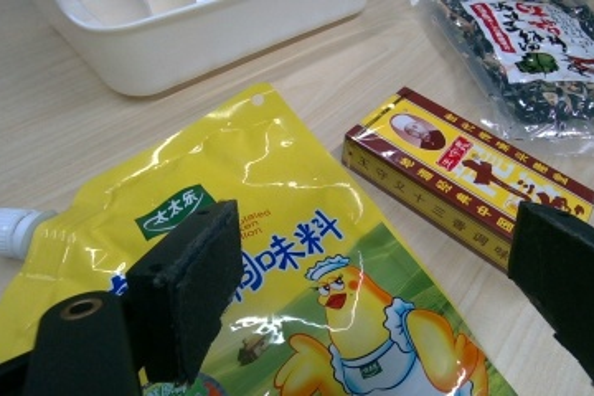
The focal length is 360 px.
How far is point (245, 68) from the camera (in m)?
0.248
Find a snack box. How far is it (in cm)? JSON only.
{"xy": [447, 169], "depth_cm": 18.0}
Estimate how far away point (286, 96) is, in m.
0.236
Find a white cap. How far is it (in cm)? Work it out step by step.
Position in the image: (17, 221)
Edges: (25, 210), (25, 256)
Apparent size = 256 - 210 = 46 px
Physical size ≈ 1.9 cm
Distance from the camera = focal length × physical size / apparent size = 360 × 1.9 / 46 = 14.9 cm
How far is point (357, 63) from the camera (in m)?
0.266
